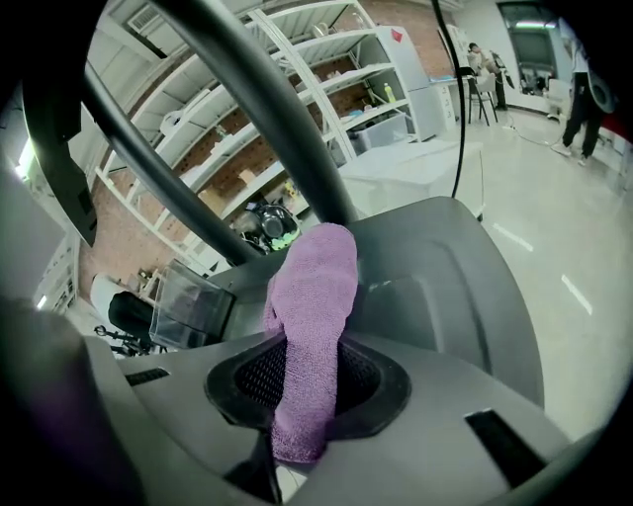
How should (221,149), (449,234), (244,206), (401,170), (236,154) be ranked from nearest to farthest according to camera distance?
(449,234) → (401,170) → (221,149) → (236,154) → (244,206)

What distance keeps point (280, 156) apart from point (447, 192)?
2.162 feet

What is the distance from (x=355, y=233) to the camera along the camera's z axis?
161 millimetres

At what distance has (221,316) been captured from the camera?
0.593 ft

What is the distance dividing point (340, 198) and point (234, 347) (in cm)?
16.6

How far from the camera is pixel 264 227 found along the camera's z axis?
125.1 cm

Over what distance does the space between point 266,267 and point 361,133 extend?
1687 millimetres

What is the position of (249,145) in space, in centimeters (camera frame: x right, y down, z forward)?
(-75.6, -130.5, 148.2)

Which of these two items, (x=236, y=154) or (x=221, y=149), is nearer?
(x=221, y=149)

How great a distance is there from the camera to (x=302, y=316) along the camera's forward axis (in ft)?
0.29

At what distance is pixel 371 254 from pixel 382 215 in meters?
0.05

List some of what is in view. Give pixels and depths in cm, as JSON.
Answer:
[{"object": "cloth", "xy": [312, 317], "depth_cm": 8.8}]

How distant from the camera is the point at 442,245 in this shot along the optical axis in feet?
0.33

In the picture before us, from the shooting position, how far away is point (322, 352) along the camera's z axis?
0.07 meters

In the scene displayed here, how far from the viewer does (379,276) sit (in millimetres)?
118

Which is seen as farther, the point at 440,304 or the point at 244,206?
the point at 244,206

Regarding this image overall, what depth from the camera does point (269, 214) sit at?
121.4cm

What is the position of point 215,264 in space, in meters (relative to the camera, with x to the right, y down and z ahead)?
(-1.615, 0.160, 2.217)
